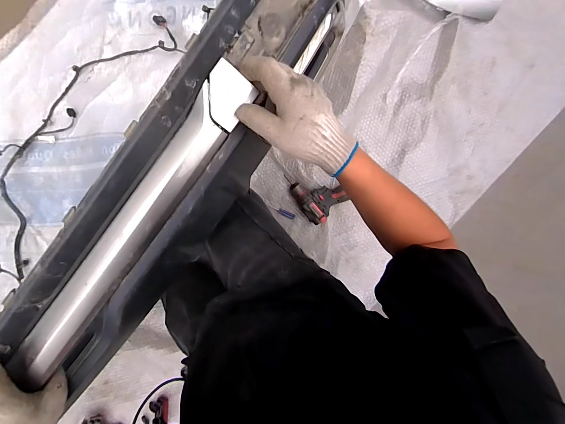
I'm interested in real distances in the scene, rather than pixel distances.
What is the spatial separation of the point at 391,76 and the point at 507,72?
339 mm

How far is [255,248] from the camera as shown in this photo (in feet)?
1.792

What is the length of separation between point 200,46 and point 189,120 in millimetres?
78

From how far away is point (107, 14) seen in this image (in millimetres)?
815

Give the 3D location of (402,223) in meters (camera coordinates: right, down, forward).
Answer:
(0.156, 0.015, 0.366)

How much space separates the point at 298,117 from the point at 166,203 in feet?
0.617

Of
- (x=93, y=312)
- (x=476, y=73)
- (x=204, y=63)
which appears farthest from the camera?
(x=476, y=73)

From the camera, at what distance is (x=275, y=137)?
0.310 metres

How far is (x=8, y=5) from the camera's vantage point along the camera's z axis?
2.994 ft

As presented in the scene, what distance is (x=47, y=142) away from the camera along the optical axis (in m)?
0.843

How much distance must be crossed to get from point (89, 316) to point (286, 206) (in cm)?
58.9

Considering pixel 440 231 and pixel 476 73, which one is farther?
pixel 476 73

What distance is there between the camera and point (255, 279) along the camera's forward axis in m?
0.544

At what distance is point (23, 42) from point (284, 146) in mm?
1016

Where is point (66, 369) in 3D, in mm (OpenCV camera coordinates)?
(-303, 221, 395)

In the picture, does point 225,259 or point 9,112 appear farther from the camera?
point 9,112

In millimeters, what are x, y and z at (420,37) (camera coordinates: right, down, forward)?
(395, -498, 807)

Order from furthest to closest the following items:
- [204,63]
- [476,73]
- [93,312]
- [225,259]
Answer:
[476,73] > [225,259] > [93,312] > [204,63]

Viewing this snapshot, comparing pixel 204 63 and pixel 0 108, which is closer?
pixel 204 63

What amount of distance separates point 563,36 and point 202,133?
43.01 inches

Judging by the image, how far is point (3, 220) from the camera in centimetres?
86.2

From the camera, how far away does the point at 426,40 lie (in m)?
0.812

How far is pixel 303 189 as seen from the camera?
82.7 centimetres
